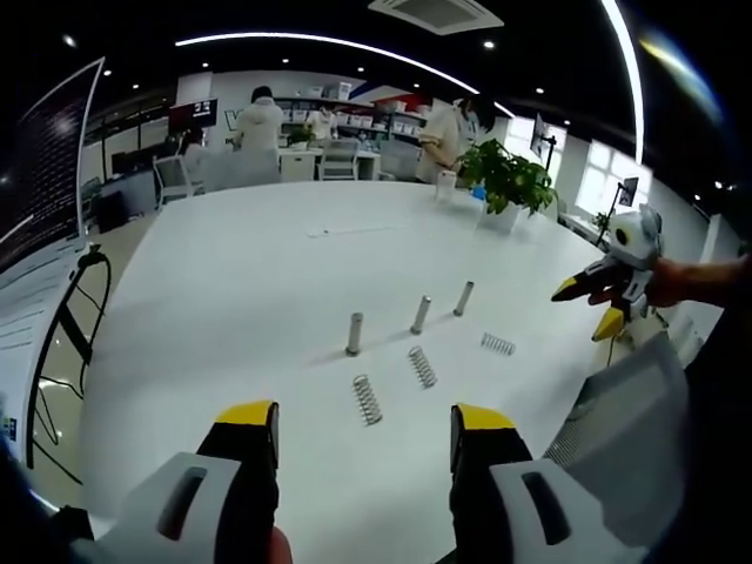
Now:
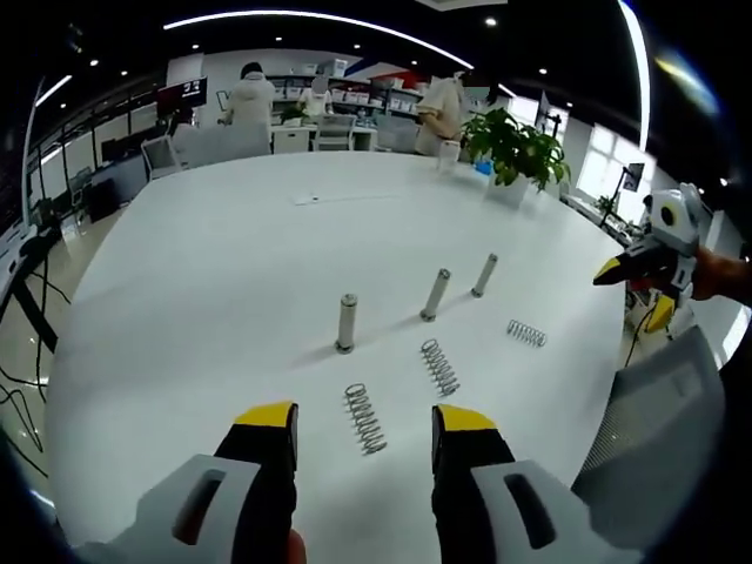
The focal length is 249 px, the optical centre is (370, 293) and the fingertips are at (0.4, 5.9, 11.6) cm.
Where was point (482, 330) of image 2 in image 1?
[459, 343]
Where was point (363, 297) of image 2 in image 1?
[366, 316]
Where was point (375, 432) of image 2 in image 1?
[374, 408]
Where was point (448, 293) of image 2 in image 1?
[431, 313]
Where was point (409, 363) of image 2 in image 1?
[400, 364]
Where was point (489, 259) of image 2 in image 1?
[467, 284]
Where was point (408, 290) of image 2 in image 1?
[401, 310]
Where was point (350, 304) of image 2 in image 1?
[358, 320]
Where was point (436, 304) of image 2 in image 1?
[422, 322]
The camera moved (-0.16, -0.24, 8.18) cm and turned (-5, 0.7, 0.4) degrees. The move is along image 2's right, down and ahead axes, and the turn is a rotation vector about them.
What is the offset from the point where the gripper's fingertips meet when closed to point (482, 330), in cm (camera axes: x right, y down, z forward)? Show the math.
In image 1: (459, 343)
Lens distortion: too large to triangulate
Estimated depth ≈ 25.1 cm
Right of the camera ≈ 12.3 cm
Down from the camera ≈ 4.1 cm
From the fingertips = (right, down, depth) − fingertips = (12.3, 4.1, 25.1) − (0.4, 5.9, 11.6) = (11.9, -1.8, 13.5) cm
Would closing now pinch that exact spot? no
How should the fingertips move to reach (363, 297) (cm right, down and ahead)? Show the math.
In image 1: (366, 316)
Lens distortion: small
Without the rotation = (366, 316) rotated by (5, -0.7, -0.4) degrees = (363, 294)
Shift in y = 294 − 297 = -3 px, too small to triangulate
Estimated depth ≈ 26.7 cm
Right of the camera = (x − centre x) × depth ÷ focal length = (363 − 370) × 26.7 ÷ 249 = -0.8 cm
Down from the camera = (y − centre y) × depth ÷ focal length = (297 − 293) × 26.7 ÷ 249 = 0.4 cm
From the fingertips = (right, down, depth) − fingertips = (-0.8, 0.4, 26.7) − (0.4, 5.9, 11.6) = (-1.2, -5.5, 15.1) cm
Would closing now pinch that exact spot? no
